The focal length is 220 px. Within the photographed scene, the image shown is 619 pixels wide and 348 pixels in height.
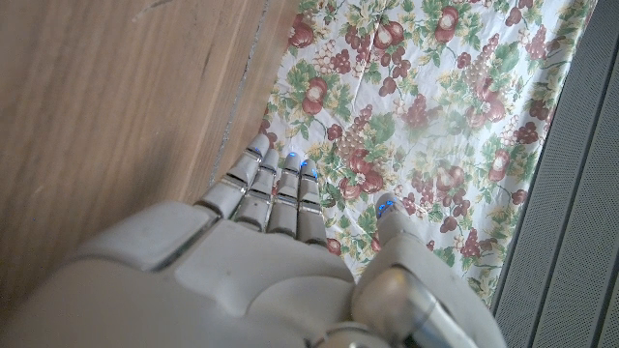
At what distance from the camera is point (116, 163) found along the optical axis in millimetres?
133

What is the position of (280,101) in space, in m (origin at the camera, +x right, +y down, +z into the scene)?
(-0.086, -0.201, 0.582)

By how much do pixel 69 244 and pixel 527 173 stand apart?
93.0cm

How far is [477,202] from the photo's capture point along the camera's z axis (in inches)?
26.02

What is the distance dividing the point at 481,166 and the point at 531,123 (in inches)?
7.49

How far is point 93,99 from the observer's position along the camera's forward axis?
10.6 cm

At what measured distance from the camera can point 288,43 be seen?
579mm

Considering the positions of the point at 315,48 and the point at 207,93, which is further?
the point at 315,48

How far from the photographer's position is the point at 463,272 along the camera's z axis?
682mm

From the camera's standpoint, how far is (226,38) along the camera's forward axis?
225 mm

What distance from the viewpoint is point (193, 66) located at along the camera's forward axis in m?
0.182

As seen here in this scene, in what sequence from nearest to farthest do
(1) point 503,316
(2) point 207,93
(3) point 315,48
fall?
1. (2) point 207,93
2. (3) point 315,48
3. (1) point 503,316

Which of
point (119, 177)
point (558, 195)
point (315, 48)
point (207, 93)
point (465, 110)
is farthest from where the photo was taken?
point (558, 195)

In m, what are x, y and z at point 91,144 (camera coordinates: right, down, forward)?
(-0.115, -0.018, 0.113)

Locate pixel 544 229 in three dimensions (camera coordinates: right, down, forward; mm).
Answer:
(1192, 228, 1118)

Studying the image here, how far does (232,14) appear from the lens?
220mm

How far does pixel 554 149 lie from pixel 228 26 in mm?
1635

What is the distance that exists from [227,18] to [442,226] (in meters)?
0.702

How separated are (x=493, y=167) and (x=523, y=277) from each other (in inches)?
35.62

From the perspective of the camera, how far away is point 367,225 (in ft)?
2.066

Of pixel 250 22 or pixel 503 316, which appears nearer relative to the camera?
pixel 250 22

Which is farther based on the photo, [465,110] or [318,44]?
[465,110]

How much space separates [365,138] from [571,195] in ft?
3.965
